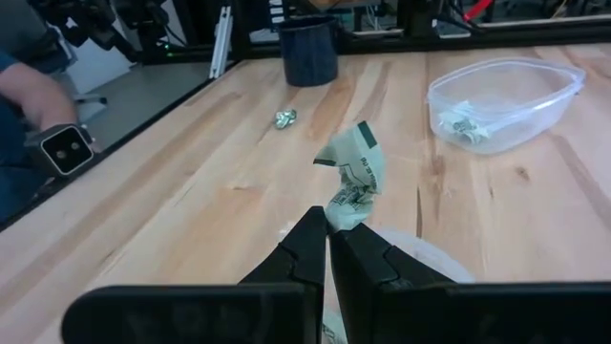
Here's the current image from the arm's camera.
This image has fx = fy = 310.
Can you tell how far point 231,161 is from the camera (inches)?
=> Roughly 13.3 in.
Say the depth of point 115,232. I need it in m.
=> Roughly 0.266 m.
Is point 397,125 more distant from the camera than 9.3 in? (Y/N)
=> Y.
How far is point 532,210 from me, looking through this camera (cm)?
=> Roughly 22.5 cm.
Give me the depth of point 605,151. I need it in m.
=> Roughly 0.269 m.
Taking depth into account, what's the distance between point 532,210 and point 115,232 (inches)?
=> Roughly 13.1 in.
